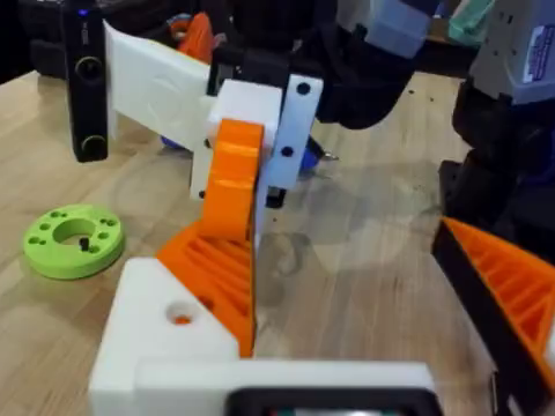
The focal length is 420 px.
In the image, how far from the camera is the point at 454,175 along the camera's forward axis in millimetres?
550

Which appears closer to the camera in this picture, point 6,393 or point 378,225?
point 6,393

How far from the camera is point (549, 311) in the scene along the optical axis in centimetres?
15.8

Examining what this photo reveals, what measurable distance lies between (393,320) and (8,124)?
0.558 metres

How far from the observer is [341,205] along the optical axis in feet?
1.627

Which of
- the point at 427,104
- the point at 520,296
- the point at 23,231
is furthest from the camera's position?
the point at 427,104

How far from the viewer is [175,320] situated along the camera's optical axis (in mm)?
132

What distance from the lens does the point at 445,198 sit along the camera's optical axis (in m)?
0.517

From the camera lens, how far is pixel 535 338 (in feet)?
0.505

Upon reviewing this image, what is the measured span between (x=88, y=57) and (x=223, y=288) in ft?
0.709

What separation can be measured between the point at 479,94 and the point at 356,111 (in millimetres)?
147

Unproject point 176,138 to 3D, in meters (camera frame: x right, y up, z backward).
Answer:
(-0.070, 0.048, -0.285)

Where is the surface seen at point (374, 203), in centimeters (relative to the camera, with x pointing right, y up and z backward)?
(11.2, 0.5, -50.6)

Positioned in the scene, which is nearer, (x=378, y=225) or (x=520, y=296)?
(x=520, y=296)

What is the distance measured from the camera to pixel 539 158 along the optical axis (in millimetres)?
427

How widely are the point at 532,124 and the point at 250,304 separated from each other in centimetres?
37.0

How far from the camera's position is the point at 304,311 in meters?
0.363

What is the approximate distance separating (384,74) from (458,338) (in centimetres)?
22.3

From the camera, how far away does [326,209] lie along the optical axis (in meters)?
0.484

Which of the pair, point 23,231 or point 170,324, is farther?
point 23,231

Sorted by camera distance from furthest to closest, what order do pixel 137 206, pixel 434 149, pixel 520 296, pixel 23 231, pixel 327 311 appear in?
1. pixel 434 149
2. pixel 137 206
3. pixel 23 231
4. pixel 327 311
5. pixel 520 296

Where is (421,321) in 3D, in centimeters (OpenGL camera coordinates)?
(12.1, -9.7, -37.0)

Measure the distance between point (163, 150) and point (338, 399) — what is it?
48.3cm
